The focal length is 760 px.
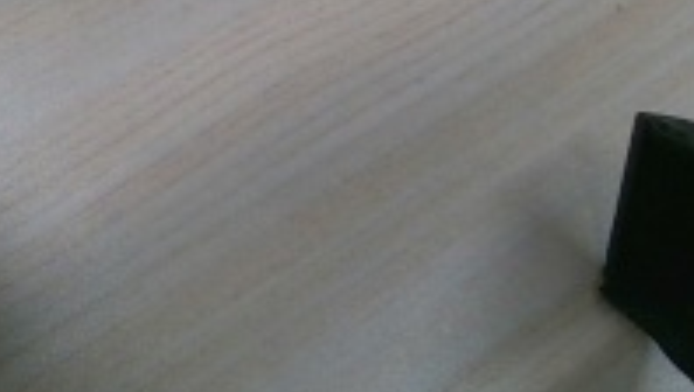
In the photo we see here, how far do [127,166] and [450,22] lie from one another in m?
0.055

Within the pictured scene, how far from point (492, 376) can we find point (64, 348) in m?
0.055

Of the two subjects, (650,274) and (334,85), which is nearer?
(650,274)

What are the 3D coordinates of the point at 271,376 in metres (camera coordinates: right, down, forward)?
(-0.010, 0.023, 0.100)

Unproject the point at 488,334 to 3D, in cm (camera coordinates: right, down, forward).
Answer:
(1.8, 1.8, 10.7)

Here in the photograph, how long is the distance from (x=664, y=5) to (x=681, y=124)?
0.047 meters

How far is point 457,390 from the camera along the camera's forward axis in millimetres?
103

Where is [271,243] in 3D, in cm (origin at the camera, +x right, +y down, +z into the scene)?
(-1.1, 0.6, 10.5)

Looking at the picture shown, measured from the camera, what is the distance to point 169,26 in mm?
114

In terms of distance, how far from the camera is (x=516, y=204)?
0.113 meters

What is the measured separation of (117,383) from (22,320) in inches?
0.59

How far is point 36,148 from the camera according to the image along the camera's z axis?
0.341 feet

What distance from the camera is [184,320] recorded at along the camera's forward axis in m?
0.100

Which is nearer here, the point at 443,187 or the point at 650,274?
the point at 650,274

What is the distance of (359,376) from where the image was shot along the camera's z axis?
0.334ft

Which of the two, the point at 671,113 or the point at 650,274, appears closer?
the point at 650,274

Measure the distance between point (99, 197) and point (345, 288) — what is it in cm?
3.6

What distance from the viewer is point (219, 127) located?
0.110 m

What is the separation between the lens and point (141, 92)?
0.110 metres

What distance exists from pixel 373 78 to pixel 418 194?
1.9 cm

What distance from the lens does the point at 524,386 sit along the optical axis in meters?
0.105
